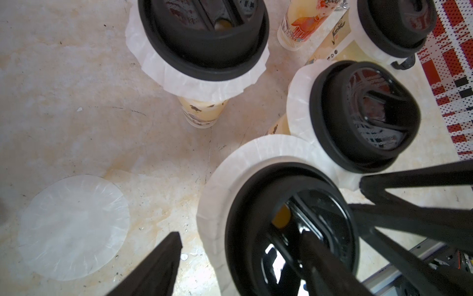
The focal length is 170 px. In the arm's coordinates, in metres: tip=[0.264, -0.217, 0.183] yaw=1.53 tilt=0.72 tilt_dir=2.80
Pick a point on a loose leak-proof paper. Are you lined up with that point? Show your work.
Loose leak-proof paper: pixel (74, 228)
Where the gripper would land if lowered straight down: (239, 240)
Error right in the image ≈ -0.175 m
Error up in the image ≈ -0.020 m (as if seen from straight overhead; perspective puts the point's pixel above the landing spot)
Image right, in the arm's axes = (cos(yaw), sin(yaw)) = (cos(1.53), sin(1.53)) = (0.041, 0.999)
Image up, in the arm's axes = (-sin(yaw), cos(yaw)) = (-0.999, 0.041)
Move = error right × image right + error up × image up = -0.175 × (0.041, 0.999) + (-0.020) × (-0.999, 0.041) = (0.013, -0.176) m
Target = tip + move = (0.264, -0.217) + (0.013, -0.176) = (0.277, -0.393) m
Distance to move = √(0.013² + (-0.176)²) = 0.176 m
Lined up (within 0.02 m)? 0.176 ≥ 0.02, so no
